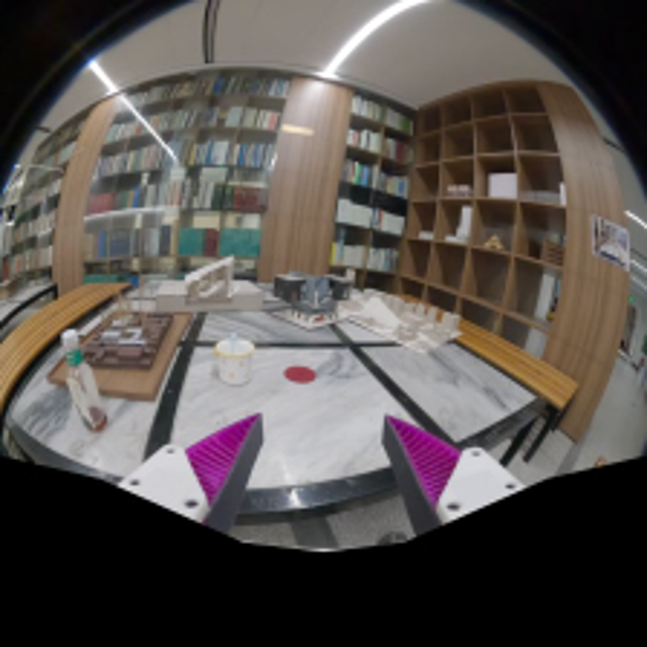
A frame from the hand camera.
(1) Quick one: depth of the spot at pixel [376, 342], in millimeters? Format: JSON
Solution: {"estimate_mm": 1021}
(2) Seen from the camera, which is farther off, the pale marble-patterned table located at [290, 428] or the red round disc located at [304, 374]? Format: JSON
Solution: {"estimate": "red round disc"}
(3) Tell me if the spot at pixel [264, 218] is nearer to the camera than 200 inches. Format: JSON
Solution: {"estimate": true}
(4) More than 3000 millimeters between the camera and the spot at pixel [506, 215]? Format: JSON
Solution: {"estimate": false}
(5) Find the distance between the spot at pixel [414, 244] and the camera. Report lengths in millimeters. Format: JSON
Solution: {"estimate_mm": 3035}
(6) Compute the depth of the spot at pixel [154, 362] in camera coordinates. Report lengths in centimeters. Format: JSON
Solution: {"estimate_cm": 59.1}
